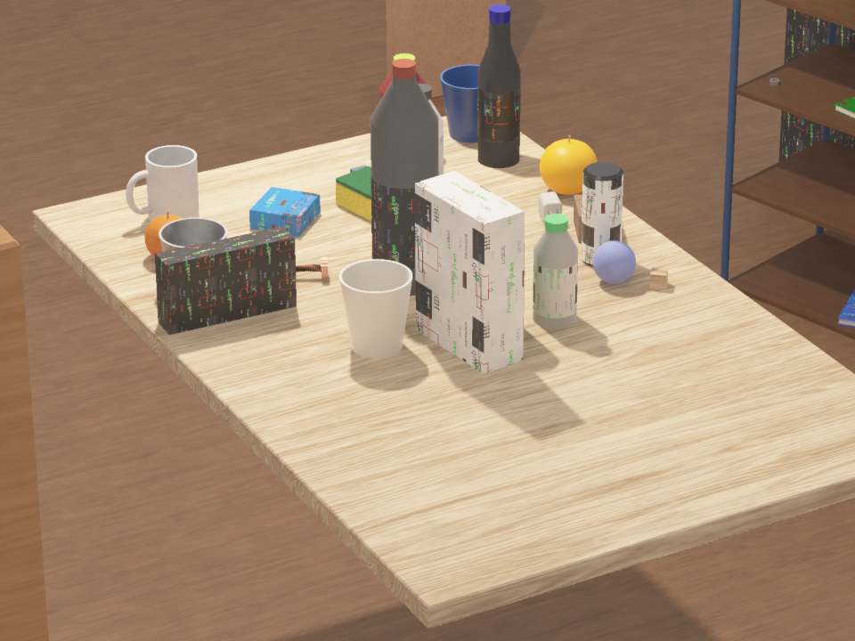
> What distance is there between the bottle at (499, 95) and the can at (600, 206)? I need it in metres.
0.34 m or so.
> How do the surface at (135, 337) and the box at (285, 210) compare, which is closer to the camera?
The box at (285, 210) sits closer.
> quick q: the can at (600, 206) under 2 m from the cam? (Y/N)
N.
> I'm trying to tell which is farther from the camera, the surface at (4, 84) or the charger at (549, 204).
That's the surface at (4, 84).
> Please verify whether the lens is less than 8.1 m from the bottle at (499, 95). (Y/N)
Y.
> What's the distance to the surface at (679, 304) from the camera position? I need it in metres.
Around 4.10 m.
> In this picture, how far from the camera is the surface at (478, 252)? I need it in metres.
It's 3.87 m away.
